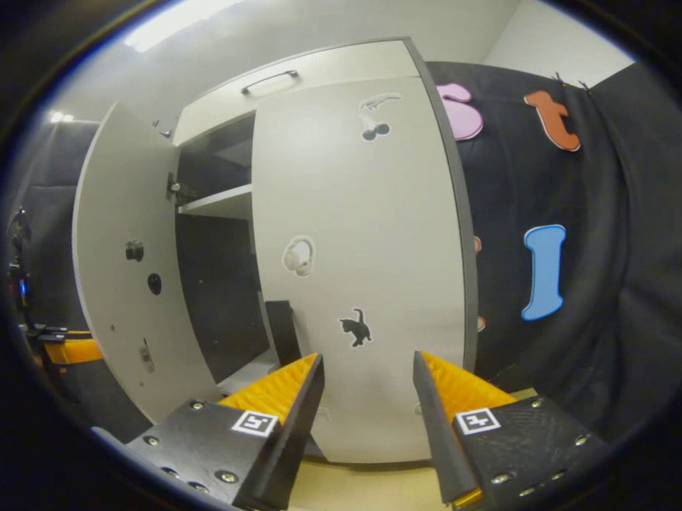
> How far off is the point at x=243, y=123 from the light shelf located at x=216, y=201?
0.192 meters
> How far off is the point at x=246, y=144 from the point at x=429, y=105?
0.433 meters
> How far off is the point at x=330, y=142 from the point at x=308, y=84?
0.160 meters
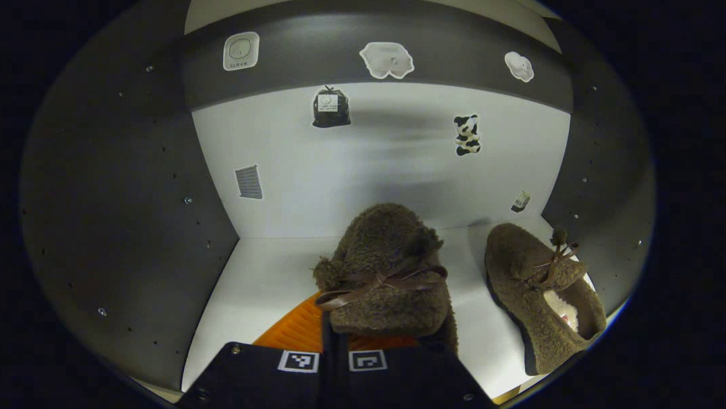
> How far off is the smooth white shelf floor located at x=261, y=286 from the back wall located at x=376, y=171?
0.184 meters
> How far off is the point at x=233, y=310 from the point at x=446, y=229?
0.279 meters
> How far off is the point at x=178, y=200 from the point at x=269, y=300?
0.144 meters
